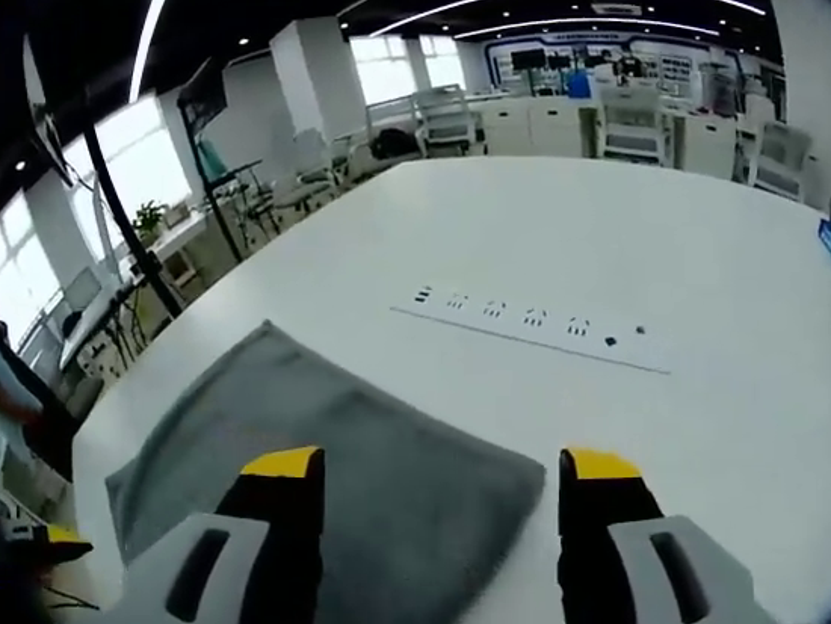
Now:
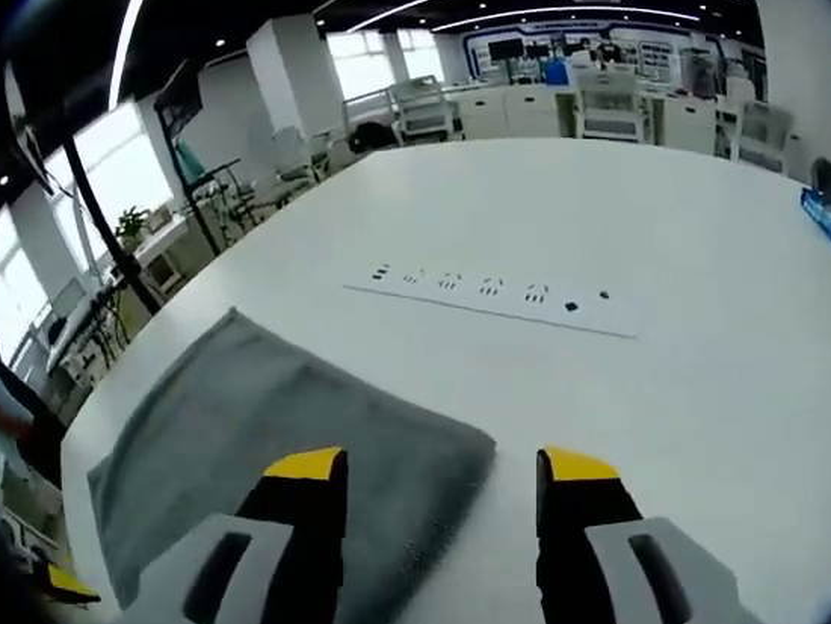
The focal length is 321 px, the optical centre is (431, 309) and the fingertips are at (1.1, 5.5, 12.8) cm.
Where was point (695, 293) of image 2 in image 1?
[719, 328]
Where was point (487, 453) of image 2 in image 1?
[537, 480]
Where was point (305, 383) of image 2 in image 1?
[351, 406]
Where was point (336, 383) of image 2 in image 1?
[385, 408]
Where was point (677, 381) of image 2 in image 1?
[703, 414]
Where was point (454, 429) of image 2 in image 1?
[509, 459]
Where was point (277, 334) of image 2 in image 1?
[317, 352]
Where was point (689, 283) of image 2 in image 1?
[714, 317]
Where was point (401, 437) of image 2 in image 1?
[452, 465]
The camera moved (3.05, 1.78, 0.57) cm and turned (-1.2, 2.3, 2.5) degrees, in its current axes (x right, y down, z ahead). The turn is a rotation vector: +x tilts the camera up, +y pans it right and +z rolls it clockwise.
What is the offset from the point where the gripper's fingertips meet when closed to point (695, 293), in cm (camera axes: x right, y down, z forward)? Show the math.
In image 1: (719, 328)
Lens distortion: too large to triangulate
Depth by eye ≈ 21.1 cm
Right of the camera ≈ 23.3 cm
Down from the camera ≈ -1.3 cm
From the fingertips = (right, down, depth) − fingertips = (23.3, -1.3, 21.1) − (1.1, 5.5, 12.8) = (22.2, -6.8, 8.3) cm
Between the fingers? no
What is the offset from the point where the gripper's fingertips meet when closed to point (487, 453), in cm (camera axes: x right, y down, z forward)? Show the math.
In image 1: (537, 480)
Lens distortion: too large to triangulate
Depth by eye ≈ 17.0 cm
Right of the camera ≈ 3.2 cm
Down from the camera ≈ 8.3 cm
From the fingertips = (right, down, depth) − fingertips = (3.2, 8.3, 17.0) − (1.1, 5.5, 12.8) = (2.1, 2.8, 4.2) cm
Between the fingers? no
